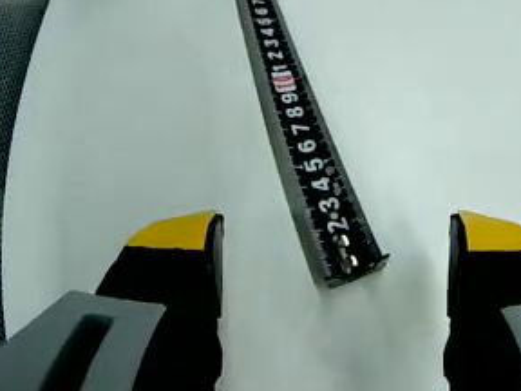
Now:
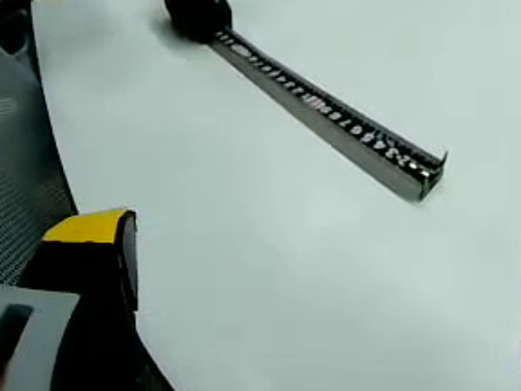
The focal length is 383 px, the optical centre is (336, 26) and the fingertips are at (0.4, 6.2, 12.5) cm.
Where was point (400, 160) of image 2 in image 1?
[333, 222]
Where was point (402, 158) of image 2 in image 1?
[337, 220]
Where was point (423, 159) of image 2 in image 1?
[362, 238]
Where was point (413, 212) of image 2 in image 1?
[313, 296]
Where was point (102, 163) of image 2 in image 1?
[60, 75]
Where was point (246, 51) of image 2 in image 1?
out of view
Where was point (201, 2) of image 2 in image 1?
out of view
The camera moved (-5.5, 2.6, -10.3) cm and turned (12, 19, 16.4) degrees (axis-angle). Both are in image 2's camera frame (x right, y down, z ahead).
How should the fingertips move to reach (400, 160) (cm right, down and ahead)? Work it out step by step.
In image 1: (333, 222)
Lens distortion: large, but it mostly cancels out here
With the camera's turn undone = (333, 222) rotated by (-12, -19, -16.4) degrees = (273, 358)
Shift in y = 358 − 160 = 198 px
Pixels from centre = 358 − 26 = 332 px
Depth = (focal length × move down − pixels from centre × move ahead) / shift = (383 × 2.6 − 332 × (-10.3)) / 198 = (995.8 − (-3419.6)) / 198 = 4415.4 / 198 = 22.3 cm
Right of the camera ≈ 3.9 cm
Down from the camera ≈ 8.2 cm
Offset = (right, down, depth) − fingertips = (3.9, 8.2, 22.3) − (0.4, 6.2, 12.5) = (3.5, 2.0, 9.8) cm
Between the fingers? no
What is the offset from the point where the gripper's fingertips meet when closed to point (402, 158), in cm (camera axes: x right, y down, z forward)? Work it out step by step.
In image 1: (337, 220)
Lens distortion: large, but it mostly cancels out here
With the camera's turn undone = (337, 220) rotated by (-12, -19, -16.4) degrees = (277, 353)
Shift in y = 353 − 158 = 195 px
Pixels from centre = 353 − 26 = 327 px
Depth = (focal length × move down − pixels from centre × move ahead) / shift = (383 × 2.6 − 327 × (-10.3)) / 195 = (995.8 − (-3368.1)) / 195 = 4363.9 / 195 = 22.4 cm
Right of the camera ≈ 4.1 cm
Down from the camera ≈ 8.1 cm
Offset = (right, down, depth) − fingertips = (4.1, 8.1, 22.4) − (0.4, 6.2, 12.5) = (3.7, 1.9, 9.9) cm
Between the fingers? no
